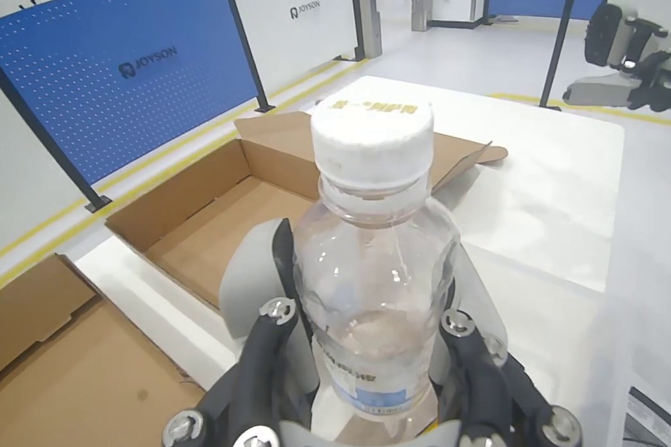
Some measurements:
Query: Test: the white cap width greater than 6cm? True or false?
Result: false
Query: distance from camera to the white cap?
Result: Looks like 7.5cm.
